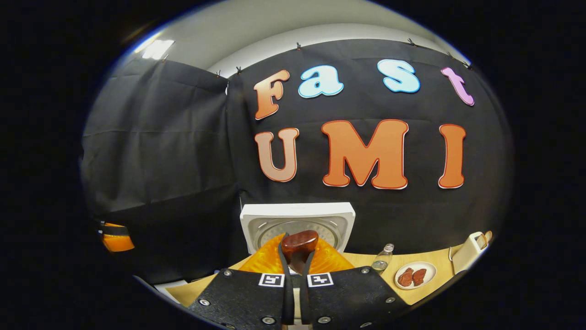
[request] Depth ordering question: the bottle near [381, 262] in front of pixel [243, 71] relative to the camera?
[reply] yes
